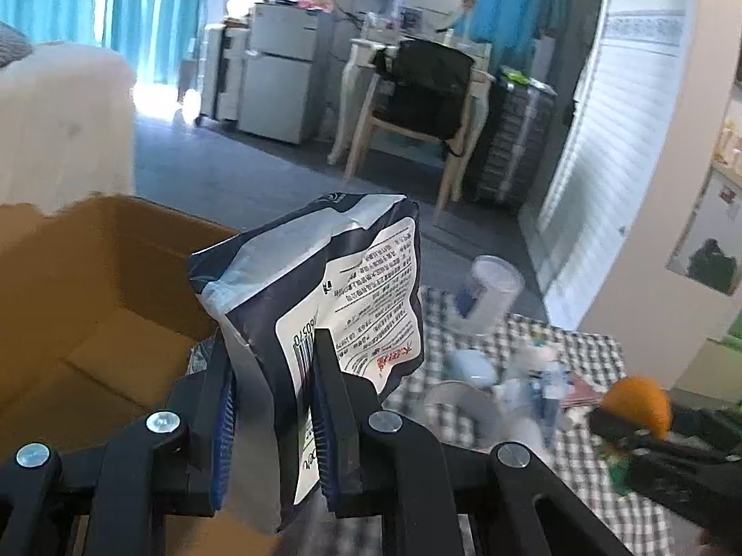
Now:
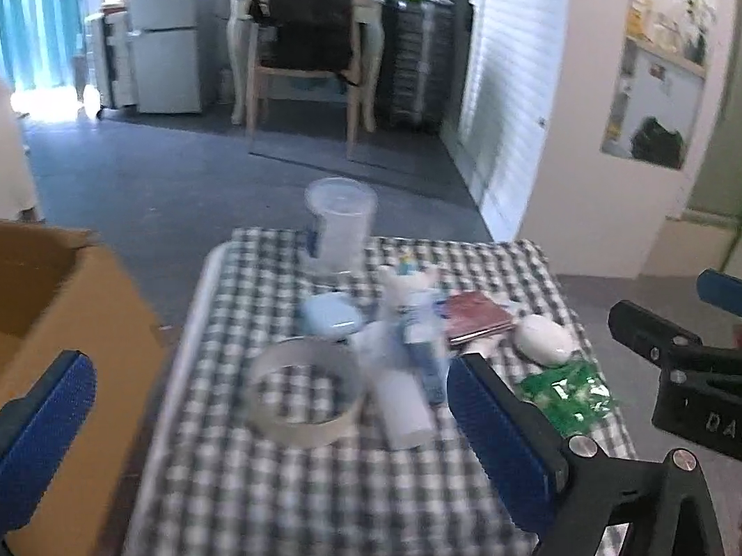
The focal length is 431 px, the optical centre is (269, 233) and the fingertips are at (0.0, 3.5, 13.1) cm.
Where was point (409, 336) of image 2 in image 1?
[546, 393]
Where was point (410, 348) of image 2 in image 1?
[543, 403]
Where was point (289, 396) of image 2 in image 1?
[442, 428]
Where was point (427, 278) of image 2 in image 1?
[551, 352]
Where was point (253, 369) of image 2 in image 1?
[419, 402]
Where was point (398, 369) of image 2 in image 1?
[529, 418]
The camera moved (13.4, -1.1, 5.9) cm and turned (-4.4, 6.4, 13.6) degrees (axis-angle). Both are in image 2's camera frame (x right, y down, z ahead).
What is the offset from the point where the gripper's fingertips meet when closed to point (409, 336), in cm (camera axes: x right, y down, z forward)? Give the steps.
Same point in image 1: (546, 393)
Lens distortion: too large to triangulate
Depth ≈ 27.1 cm
Right of the camera ≈ 9.4 cm
Down from the camera ≈ 6.9 cm
Offset = (right, down, depth) - fingertips = (9.4, 6.9, 27.1) - (0.0, 3.5, 13.1) = (9.4, 3.4, 14.0) cm
Is that point where the fingertips would close? no
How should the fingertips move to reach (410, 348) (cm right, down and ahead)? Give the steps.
Same point in image 1: (543, 403)
Lens distortion: too large to triangulate
Depth ≈ 27.3 cm
Right of the camera ≈ 9.5 cm
Down from the camera ≈ 7.8 cm
Offset = (right, down, depth) - fingertips = (9.5, 7.8, 27.3) - (0.0, 3.5, 13.1) = (9.5, 4.3, 14.2) cm
Is that point where the fingertips would close? no
